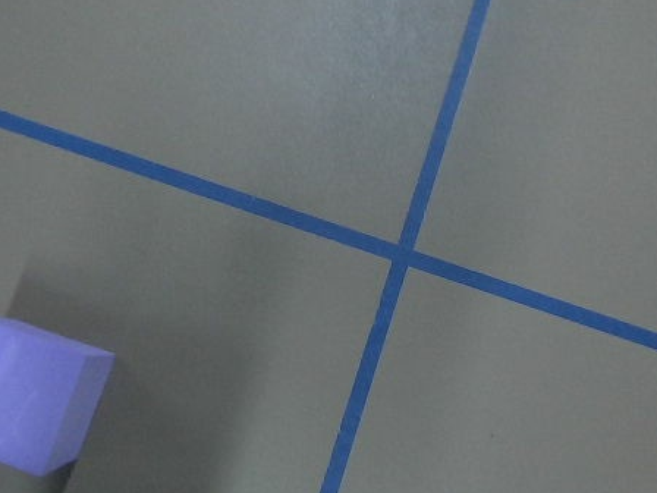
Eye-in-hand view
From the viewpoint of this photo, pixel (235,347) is 39 cm away.
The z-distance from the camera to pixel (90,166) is 40 cm.
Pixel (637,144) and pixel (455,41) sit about 13 cm from each other.
